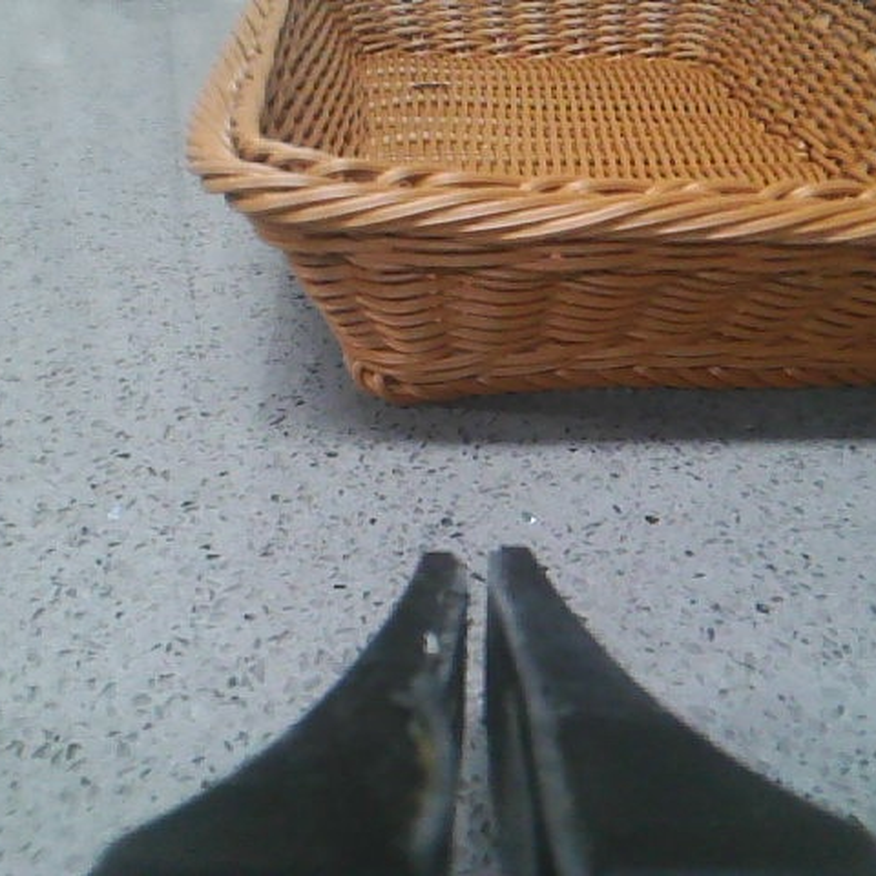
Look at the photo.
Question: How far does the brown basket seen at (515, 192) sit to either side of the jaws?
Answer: 0.9 centimetres right

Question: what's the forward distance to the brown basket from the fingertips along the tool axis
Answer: 7.5 centimetres

